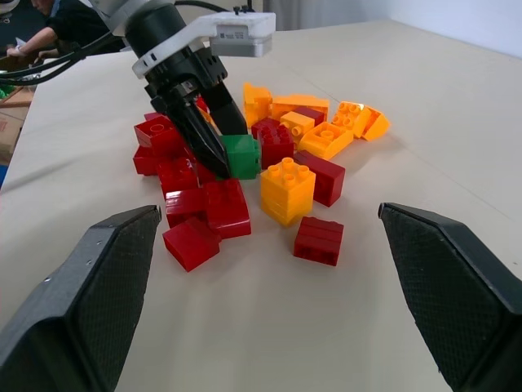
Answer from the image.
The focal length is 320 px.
A grasp on the green block requires a jaw opening of about 2.9 centimetres.
The real-world length of the green block comes to approximately 4.2 centimetres.
The image puts the green block at a depth of 28.1 centimetres.
